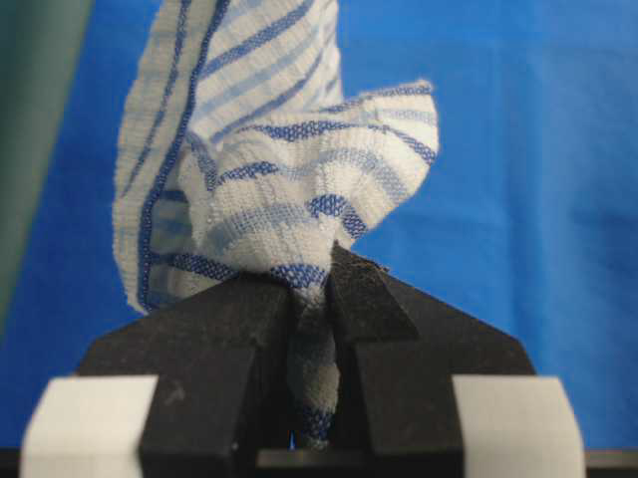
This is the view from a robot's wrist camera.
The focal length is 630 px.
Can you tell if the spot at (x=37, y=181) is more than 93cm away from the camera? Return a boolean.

False

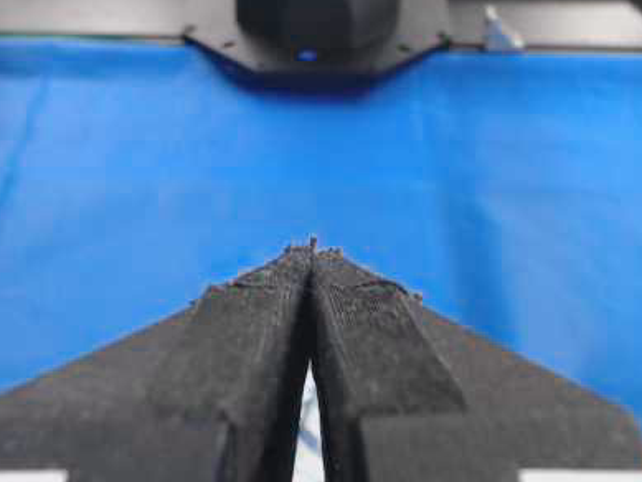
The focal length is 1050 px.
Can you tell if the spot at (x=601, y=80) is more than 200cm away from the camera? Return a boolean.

False

